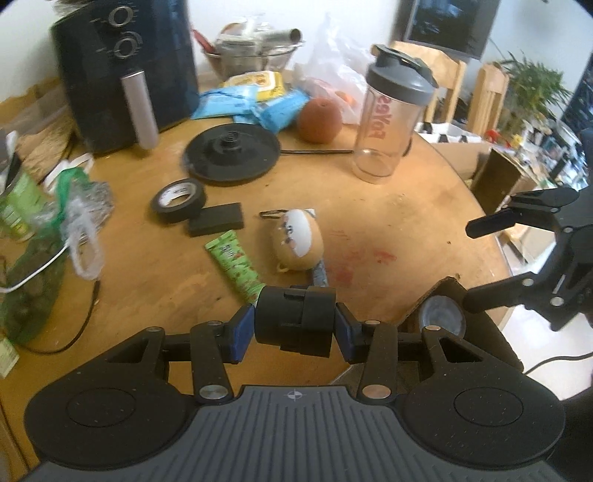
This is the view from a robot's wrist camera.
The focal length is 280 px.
farther from camera: the shaker bottle seen at [389, 118] or the orange seen at [318, 121]?
1. the shaker bottle
2. the orange

2.

Need the closer of the spot at pixel [126, 347] and the air fryer seen at [122, 70] to the camera.
1. the spot at pixel [126, 347]
2. the air fryer seen at [122, 70]

1.

What's the spatial distance between the spot at pixel [277, 266] and the orange seen at [318, 121]?
1. 28.3 cm
2. 17.6 cm
3. 45.5 cm
4. 10.9 cm

1.

the depth at the wooden table seen at [407, 222]?
1. 19.7 cm
2. 38.0 cm

2.

how far past the spot at pixel [63, 297] is the spot at pixel [320, 56], depth-wise
1. 19.4 cm
2. 4.1 cm
3. 42.2 cm
4. 8.9 cm

1.

Give me the depth of the spot at pixel [155, 334].
1. 1.5 cm
2. 2.7 cm
3. 8.4 cm
4. 4.8 cm

3.

Find the depth of the spot at pixel [138, 83].
1. 33.6 cm
2. 60.9 cm

1.

Please verify whether the lens is less than 30 cm from the spot at pixel [302, 110].
1. No
2. Yes

1.

